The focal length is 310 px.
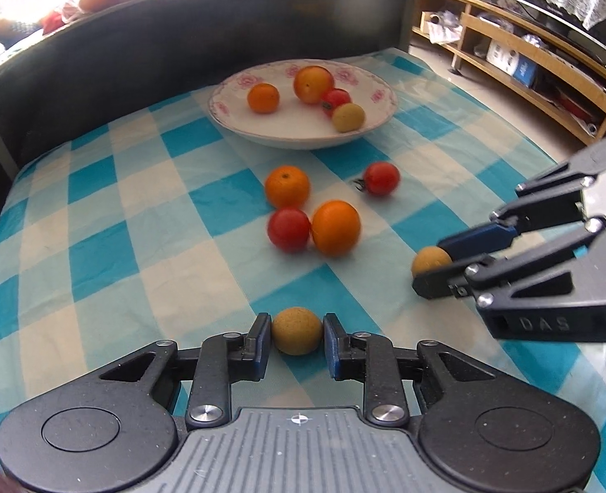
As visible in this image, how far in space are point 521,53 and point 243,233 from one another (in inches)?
45.61

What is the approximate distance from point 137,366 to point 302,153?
21.3cm

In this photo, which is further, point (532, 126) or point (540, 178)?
point (532, 126)

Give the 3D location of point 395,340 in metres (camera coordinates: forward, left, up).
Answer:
(0.157, -0.050, -0.051)

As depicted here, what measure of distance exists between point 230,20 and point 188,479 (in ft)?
1.261

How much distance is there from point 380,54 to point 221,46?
0.233 meters

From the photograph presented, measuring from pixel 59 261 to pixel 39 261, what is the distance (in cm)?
2.5

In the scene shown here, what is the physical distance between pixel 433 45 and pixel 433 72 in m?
1.318

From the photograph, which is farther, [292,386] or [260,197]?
[260,197]

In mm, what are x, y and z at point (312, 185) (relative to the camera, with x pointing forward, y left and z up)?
(230, -7, 46)

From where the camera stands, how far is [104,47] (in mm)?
226

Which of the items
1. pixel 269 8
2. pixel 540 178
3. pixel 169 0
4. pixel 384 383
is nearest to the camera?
pixel 384 383

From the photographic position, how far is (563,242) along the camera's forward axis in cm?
8.4

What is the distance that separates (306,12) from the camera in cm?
30.3

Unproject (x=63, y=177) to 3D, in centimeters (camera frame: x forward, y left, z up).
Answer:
(23.9, 24.3, 7.2)

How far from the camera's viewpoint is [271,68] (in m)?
0.306

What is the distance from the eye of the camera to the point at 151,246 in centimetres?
19.1

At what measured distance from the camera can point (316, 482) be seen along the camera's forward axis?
42 millimetres

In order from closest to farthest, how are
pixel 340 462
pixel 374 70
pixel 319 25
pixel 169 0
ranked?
pixel 340 462 → pixel 169 0 → pixel 319 25 → pixel 374 70

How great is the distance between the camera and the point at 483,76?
3.478ft

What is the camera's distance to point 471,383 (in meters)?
0.067

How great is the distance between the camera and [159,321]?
0.159 metres

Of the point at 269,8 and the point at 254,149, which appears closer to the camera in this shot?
the point at 254,149
